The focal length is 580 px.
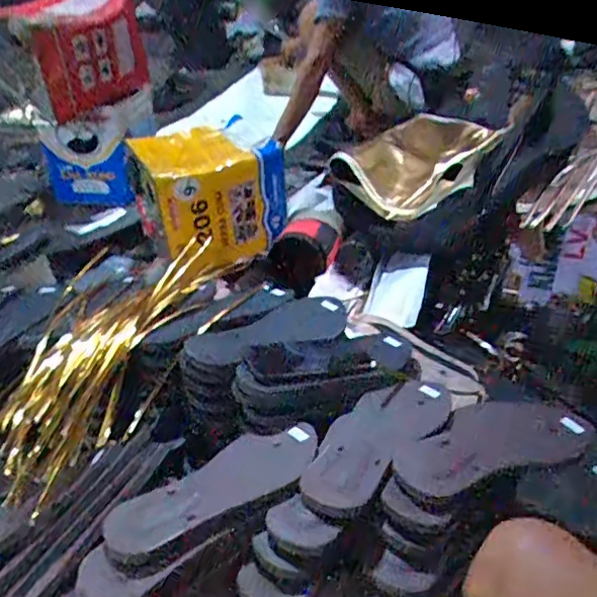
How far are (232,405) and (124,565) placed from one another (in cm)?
20.8

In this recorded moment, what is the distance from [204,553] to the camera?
52.0 centimetres

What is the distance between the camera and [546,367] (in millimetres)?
895

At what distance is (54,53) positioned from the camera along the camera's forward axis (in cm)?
130.9

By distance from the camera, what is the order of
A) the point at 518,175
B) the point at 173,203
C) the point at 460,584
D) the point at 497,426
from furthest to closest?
the point at 173,203, the point at 518,175, the point at 497,426, the point at 460,584

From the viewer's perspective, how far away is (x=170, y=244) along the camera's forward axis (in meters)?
1.157

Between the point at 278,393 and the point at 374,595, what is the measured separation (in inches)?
8.99

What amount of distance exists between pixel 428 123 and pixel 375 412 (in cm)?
114.1

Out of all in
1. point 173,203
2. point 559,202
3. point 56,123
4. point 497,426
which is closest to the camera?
point 497,426

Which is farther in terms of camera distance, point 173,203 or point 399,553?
point 173,203

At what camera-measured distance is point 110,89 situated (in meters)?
1.453

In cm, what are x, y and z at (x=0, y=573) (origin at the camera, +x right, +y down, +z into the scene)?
(-32.0, 29.5, 62.2)

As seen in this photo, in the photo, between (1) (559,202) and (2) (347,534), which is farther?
(1) (559,202)

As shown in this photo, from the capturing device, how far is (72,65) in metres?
1.341

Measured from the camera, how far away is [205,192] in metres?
1.094

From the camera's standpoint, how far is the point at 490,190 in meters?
0.928

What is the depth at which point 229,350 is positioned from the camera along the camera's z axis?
697mm

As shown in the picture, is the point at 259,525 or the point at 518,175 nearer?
the point at 259,525

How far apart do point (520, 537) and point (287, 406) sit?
0.867 feet

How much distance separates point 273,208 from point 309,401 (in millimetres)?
631

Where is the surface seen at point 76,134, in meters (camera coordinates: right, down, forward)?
(-0.558, -0.413, 1.458)

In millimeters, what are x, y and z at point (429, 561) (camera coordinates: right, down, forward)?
(117, 235, 520)

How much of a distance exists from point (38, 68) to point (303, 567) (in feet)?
4.133
